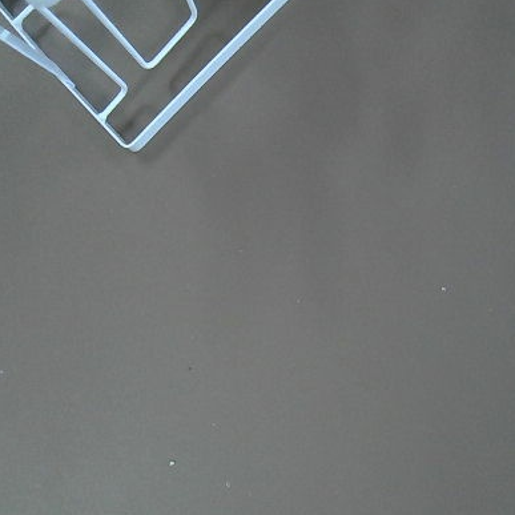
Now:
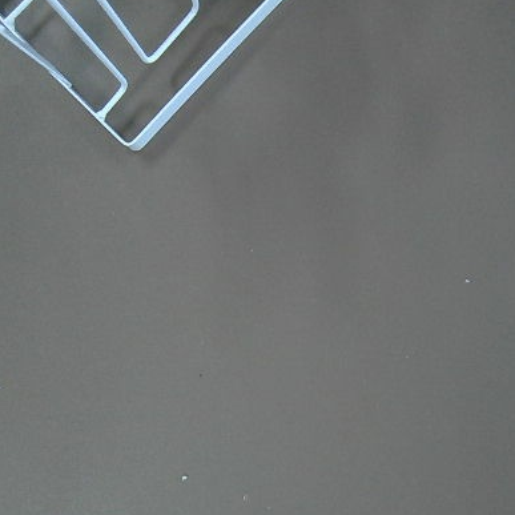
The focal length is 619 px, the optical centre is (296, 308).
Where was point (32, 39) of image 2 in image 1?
[40, 38]
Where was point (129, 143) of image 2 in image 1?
[128, 144]
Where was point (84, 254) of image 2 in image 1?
[83, 250]
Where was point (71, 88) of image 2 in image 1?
[74, 89]
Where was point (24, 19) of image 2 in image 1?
[31, 20]
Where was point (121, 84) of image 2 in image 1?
[121, 88]
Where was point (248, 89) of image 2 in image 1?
[243, 96]
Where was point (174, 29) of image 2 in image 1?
[174, 36]
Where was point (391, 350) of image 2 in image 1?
[371, 350]
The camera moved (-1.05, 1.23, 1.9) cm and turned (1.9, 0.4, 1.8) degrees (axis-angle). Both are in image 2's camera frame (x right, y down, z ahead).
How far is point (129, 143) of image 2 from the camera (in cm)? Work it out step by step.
Match in image 1: (128, 144)
Lens distortion: small
With the camera's turn undone = (128, 144) rotated by (-1.9, -0.4, -1.8) degrees = (120, 171)
Shift in y = 171 − 143 = 28 px
Pixels from centre = 171 − 308 = -137 px
Depth = (focal length × move down − pixels from centre × move ahead) / shift = (619 × 1.23 − (-137) × 1.9) / 28 = (761.37 − (-260.3)) / 28 = 1021.67 / 28 = 36.5 cm
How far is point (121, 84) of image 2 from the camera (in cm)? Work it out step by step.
Match in image 1: (121, 88)
Lens distortion: small
With the camera's turn undone = (121, 88) rotated by (-1.9, -0.4, -1.8) degrees = (112, 116)
Shift in y = 116 − 84 = 32 px
Pixels from centre = 116 − 308 = -192 px
Depth = (focal length × move down − pixels from centre × move ahead) / shift = (619 × 1.23 − (-192) × 1.9) / 32 = (761.37 − (-364.8)) / 32 = 1126.17 / 32 = 35.2 cm
